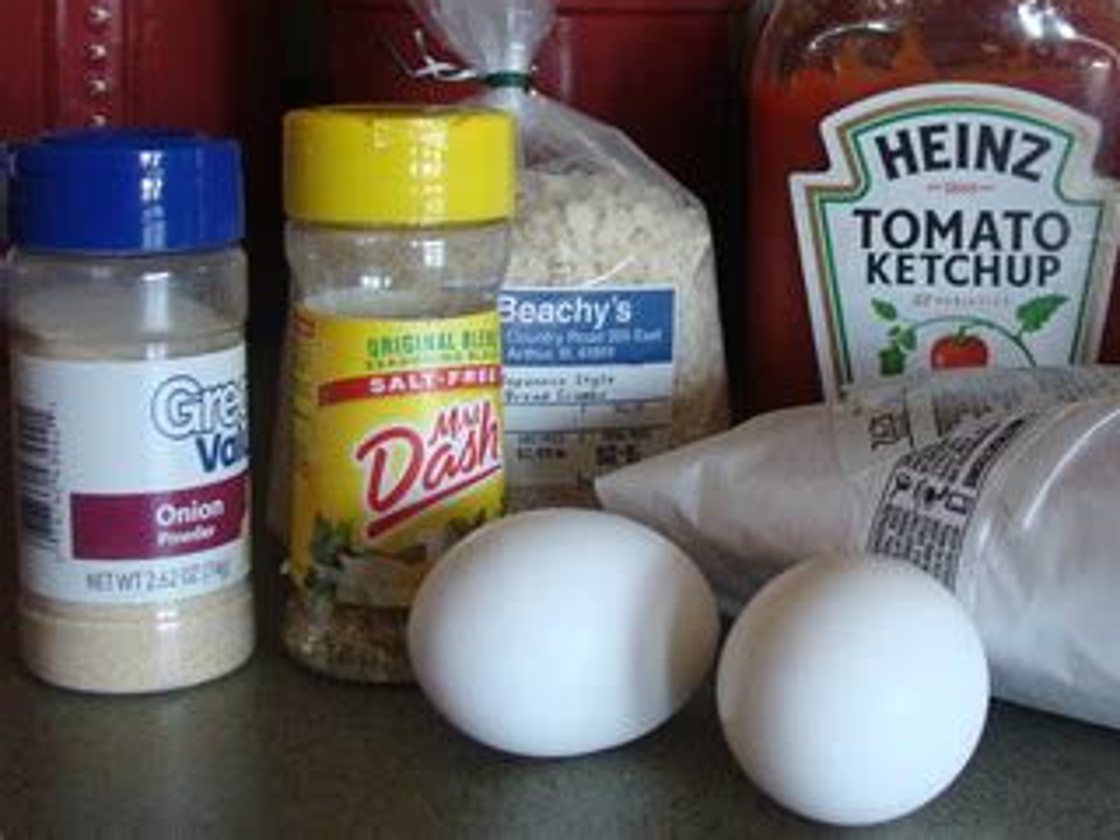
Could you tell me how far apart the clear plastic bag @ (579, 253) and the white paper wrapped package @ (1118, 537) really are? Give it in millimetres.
Around 160 millimetres

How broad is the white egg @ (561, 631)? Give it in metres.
Around 0.047 metres

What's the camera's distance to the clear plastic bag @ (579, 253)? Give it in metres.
Around 0.688 metres

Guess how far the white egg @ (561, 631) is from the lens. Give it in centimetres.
Around 57.6 centimetres

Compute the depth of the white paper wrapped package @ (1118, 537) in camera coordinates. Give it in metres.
Around 0.591 metres

